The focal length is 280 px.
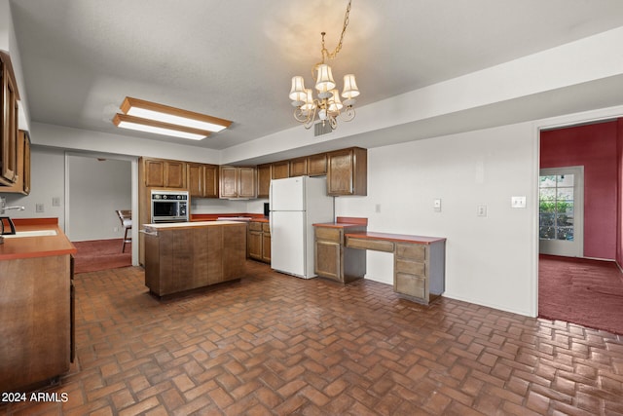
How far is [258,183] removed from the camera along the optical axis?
6.04m

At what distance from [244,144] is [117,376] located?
421cm

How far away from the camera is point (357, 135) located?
3539mm

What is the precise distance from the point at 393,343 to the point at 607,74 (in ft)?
8.17

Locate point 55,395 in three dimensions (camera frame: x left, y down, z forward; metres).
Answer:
(1.58, 1.15, 1.73)

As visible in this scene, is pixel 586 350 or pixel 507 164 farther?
pixel 507 164

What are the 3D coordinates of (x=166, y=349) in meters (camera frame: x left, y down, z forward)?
(1.16, 1.13, 2.25)

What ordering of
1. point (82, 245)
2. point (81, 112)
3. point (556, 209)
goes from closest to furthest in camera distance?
point (81, 112) → point (556, 209) → point (82, 245)

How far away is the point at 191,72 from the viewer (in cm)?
255

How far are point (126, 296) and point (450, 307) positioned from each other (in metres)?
3.92

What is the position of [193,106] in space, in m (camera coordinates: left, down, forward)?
(1.44, -1.24, 3.43)

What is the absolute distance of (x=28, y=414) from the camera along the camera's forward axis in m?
1.56

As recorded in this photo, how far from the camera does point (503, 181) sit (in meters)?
3.12

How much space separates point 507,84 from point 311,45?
1.65 meters

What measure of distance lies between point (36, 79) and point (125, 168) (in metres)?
6.81

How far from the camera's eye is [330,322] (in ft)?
9.02

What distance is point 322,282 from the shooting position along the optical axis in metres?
4.18

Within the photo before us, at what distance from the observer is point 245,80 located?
2.73 m

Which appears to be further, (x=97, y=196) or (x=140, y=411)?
(x=97, y=196)

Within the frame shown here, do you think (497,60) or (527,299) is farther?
(527,299)

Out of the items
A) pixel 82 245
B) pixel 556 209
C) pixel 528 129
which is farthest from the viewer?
pixel 82 245

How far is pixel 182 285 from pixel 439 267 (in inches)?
126

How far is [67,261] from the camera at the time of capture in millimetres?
1927
